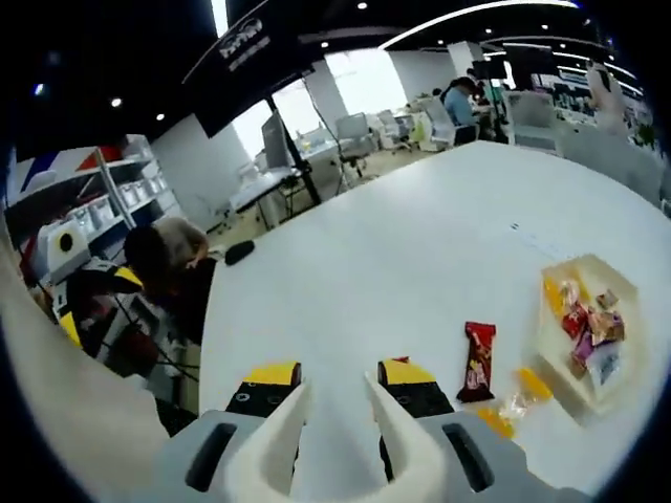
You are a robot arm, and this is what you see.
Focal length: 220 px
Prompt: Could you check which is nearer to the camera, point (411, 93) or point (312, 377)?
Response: point (312, 377)

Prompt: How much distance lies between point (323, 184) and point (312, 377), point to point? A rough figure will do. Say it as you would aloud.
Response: two thousand five hundred eleven millimetres

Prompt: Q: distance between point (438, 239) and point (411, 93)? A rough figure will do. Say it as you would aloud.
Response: five thousand seven hundred eighty-three millimetres

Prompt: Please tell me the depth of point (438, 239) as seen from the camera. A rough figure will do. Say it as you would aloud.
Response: three hundred fifty-five millimetres

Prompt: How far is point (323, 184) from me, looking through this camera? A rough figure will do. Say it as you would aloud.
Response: two thousand five hundred twenty-five millimetres

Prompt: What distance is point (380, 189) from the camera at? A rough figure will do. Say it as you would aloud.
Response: six hundred twenty-two millimetres

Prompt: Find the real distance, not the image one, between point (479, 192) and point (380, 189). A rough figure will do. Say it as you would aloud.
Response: two hundred eighty-nine millimetres

